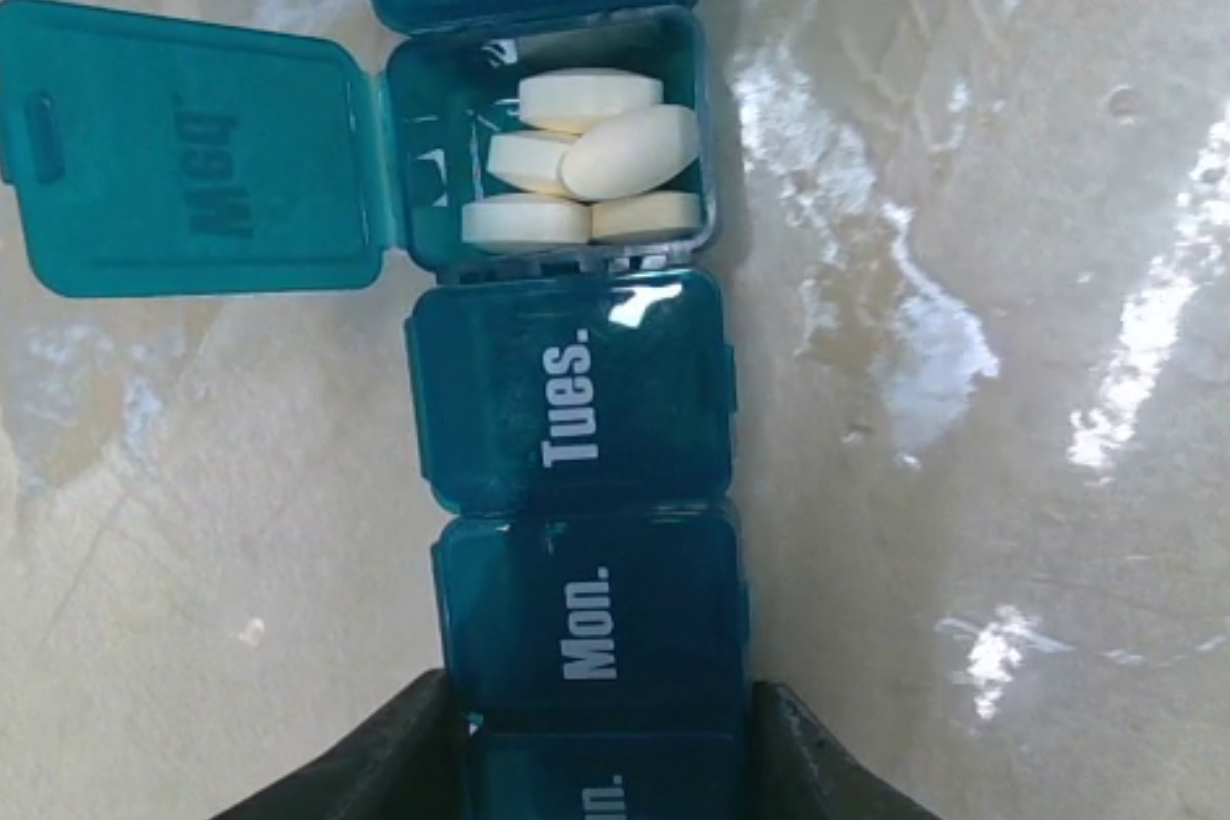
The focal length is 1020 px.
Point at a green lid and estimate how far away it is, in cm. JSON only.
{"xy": [176, 155], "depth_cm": 10.6}
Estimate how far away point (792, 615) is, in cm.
14.8
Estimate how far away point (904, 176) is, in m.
0.133
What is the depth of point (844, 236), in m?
0.136
